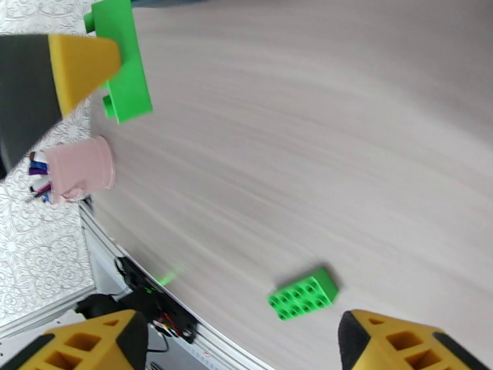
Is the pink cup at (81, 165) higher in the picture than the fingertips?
Yes.
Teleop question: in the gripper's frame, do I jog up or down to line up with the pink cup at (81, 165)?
To aim directly at the pink cup at (81, 165), the end effector must shift, in its own frame, down.
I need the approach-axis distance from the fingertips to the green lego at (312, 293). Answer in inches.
That'd be 3.8 in.
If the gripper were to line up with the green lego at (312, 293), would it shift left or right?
Hmm, right.
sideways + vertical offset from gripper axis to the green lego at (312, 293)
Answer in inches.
Go 2.1 in to the right and 3.6 in down.
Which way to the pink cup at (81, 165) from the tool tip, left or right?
Hmm, left.
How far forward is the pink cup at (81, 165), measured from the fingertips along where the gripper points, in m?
About 0.279 m, forward only.
